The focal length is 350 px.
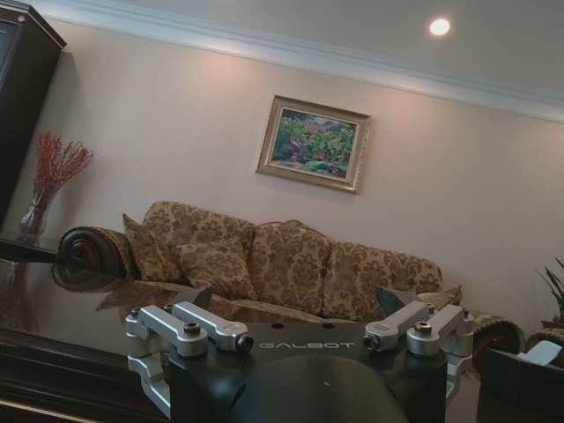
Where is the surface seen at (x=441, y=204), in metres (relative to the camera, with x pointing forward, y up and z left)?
(2.571, 0.075, -1.230)

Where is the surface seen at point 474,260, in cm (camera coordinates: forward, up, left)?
(250.0, -34.1, -143.8)

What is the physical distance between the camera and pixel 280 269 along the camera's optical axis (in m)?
2.17

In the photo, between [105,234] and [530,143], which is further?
[530,143]

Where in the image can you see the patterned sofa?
(282, 263)

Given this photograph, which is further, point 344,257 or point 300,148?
point 300,148

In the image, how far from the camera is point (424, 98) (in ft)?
8.92

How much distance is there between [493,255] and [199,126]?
2.40 meters

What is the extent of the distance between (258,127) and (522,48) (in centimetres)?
189.5

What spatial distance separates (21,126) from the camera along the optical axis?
8.168ft

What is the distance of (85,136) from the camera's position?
2.63 m

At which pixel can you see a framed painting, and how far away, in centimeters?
(313, 142), 262.7 centimeters

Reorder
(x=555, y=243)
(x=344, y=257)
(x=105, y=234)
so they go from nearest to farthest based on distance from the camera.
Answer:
(x=105, y=234) → (x=344, y=257) → (x=555, y=243)

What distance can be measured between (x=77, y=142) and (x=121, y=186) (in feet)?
1.65

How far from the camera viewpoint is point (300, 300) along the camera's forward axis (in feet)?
6.93

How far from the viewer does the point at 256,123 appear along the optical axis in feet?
8.74

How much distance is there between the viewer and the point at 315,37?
265.5cm

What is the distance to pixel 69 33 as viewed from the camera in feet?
9.11

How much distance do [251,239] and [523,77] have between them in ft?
7.79
